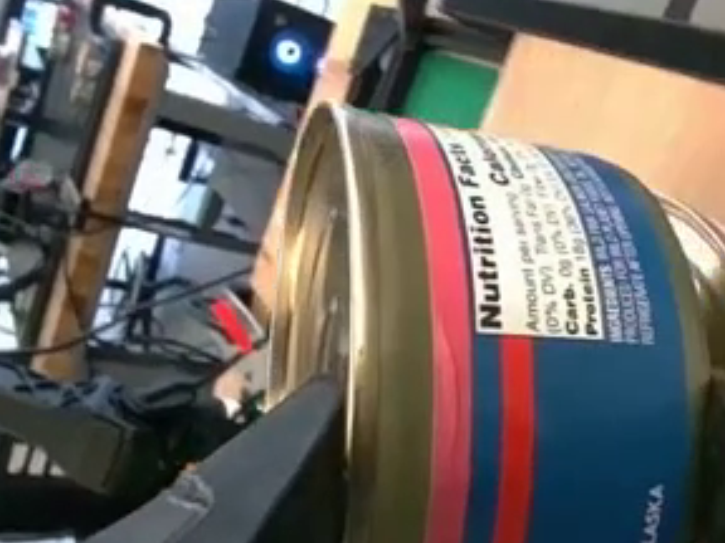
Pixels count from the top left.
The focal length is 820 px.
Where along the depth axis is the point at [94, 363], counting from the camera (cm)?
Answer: 165.0 cm.
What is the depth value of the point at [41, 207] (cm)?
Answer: 162.2 cm.
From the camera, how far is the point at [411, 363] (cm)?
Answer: 8.9 cm.
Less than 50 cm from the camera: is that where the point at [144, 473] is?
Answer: No.
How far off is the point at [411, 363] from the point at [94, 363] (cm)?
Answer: 165.3 cm.
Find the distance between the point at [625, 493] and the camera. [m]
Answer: 0.091 m.
